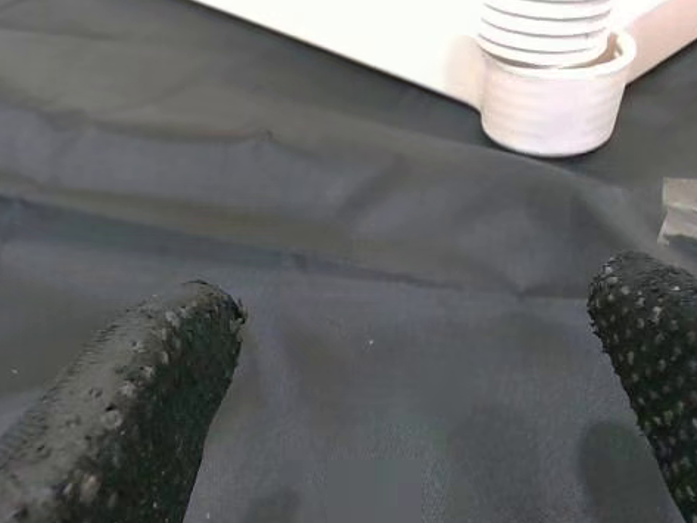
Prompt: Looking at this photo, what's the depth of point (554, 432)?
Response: 13.5 cm.

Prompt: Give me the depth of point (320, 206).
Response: 20.4 cm.

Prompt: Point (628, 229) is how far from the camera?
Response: 18.2 cm.

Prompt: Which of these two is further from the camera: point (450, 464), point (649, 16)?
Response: Point (649, 16).

